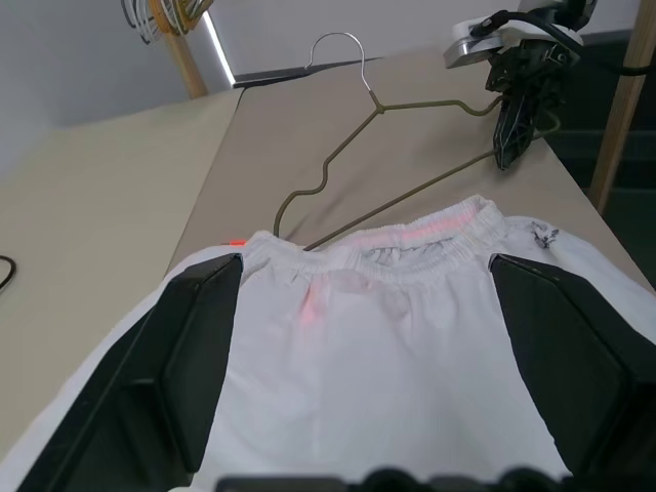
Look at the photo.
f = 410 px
**Question:** what depth is the surface at x=97, y=124 at
(Unit: inches)
**Answer:** 30.2

**Question:** Distance from camera to the surface at x=435, y=403: does it exceed 4 in? Yes or no?
**Answer:** Yes

**Question:** please estimate depth for the surface at x=566, y=32
(Unit: inches)
**Answer:** 12.9

**Question:** Which object lies further away from the lens, the surface at x=153, y=37 or the surface at x=320, y=279?
**Answer:** surface at x=153, y=37

